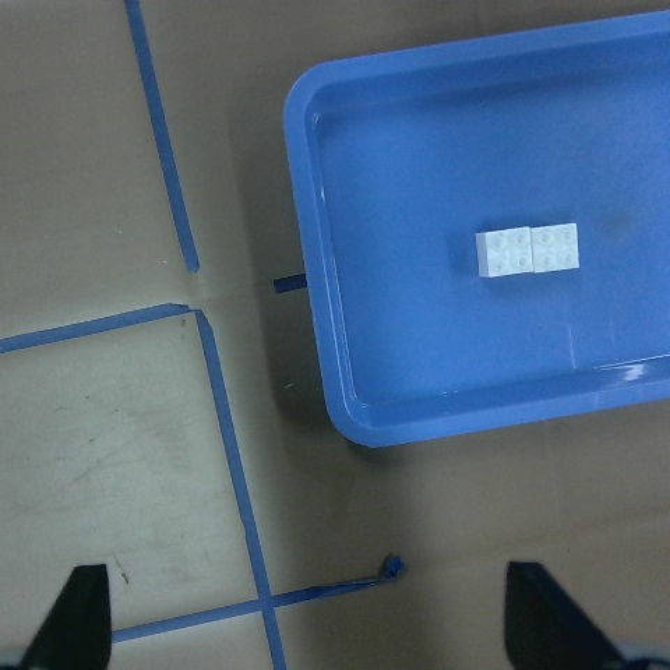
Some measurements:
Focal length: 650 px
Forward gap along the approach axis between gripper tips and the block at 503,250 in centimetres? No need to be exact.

It's 31cm.

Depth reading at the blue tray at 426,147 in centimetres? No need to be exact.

Around 47cm.

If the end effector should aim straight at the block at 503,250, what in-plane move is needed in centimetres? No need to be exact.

Move the gripper 16cm right and 8cm up.

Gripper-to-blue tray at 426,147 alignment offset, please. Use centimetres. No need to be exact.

11cm right and 16cm up.

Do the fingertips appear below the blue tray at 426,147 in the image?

Yes.

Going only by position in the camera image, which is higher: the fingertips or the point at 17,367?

The point at 17,367 is higher in the camera image.

